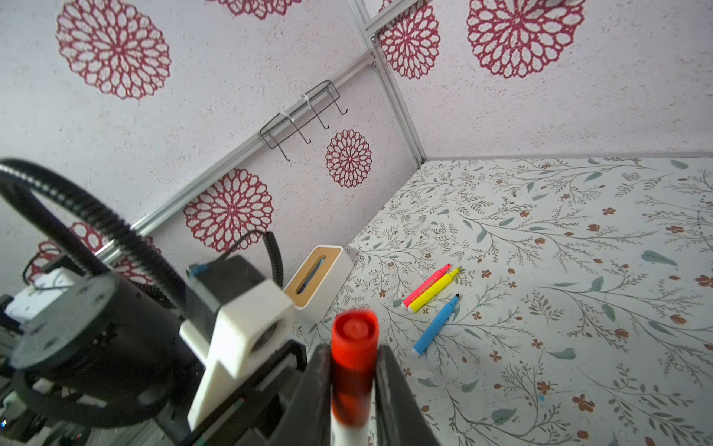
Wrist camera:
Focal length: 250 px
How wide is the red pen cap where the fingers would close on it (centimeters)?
1.4
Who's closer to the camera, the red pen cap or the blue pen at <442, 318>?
red pen cap
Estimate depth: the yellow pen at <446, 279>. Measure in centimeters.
46.7
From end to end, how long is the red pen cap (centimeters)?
4.1
